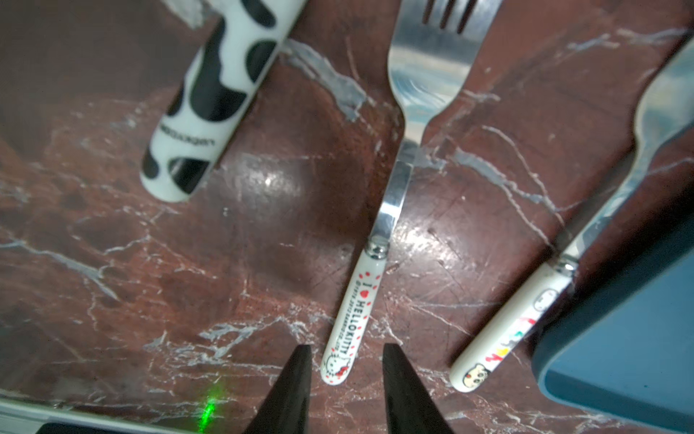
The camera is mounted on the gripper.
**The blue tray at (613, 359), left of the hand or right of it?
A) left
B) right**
B

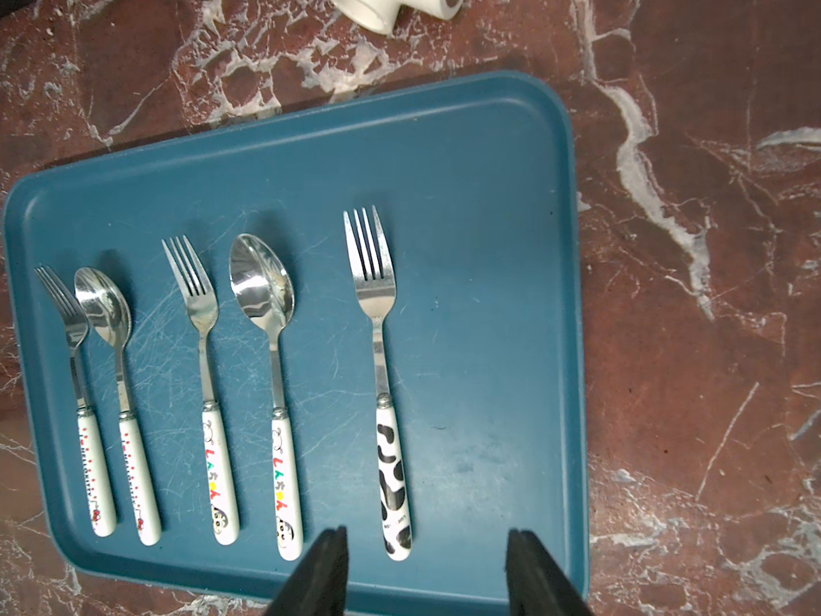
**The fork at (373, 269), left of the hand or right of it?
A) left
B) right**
A

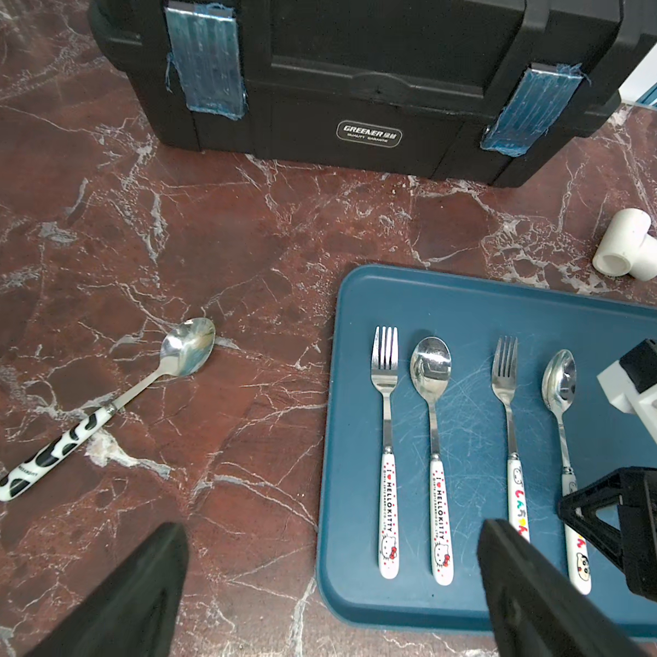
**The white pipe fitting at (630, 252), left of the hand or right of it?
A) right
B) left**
A

